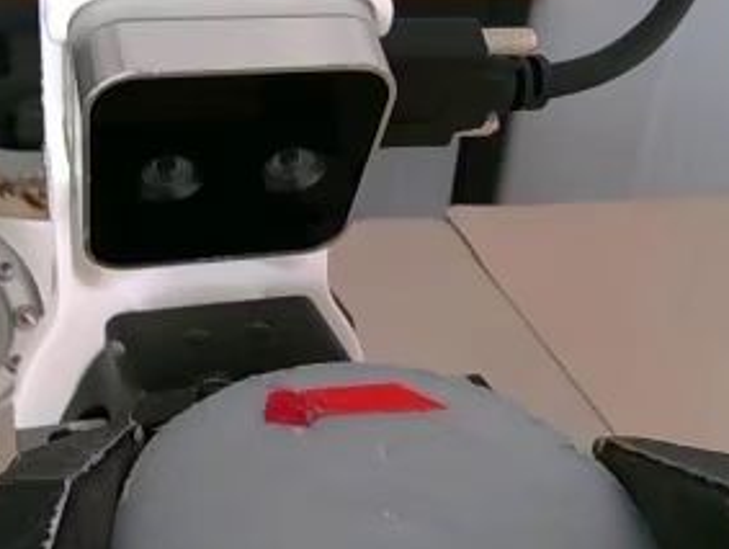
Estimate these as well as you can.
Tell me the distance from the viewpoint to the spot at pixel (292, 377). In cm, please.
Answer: Maybe 10.7 centimeters.
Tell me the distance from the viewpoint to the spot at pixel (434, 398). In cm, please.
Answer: Maybe 10.2 centimeters.
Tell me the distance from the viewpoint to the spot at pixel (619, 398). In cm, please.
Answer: Maybe 52.7 centimeters.
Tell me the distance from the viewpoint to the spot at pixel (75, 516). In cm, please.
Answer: Maybe 7.7 centimeters.
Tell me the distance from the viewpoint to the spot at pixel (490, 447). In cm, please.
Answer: Maybe 9.5 centimeters.
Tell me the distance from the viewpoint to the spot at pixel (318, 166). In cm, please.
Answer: Maybe 15.2 centimeters.
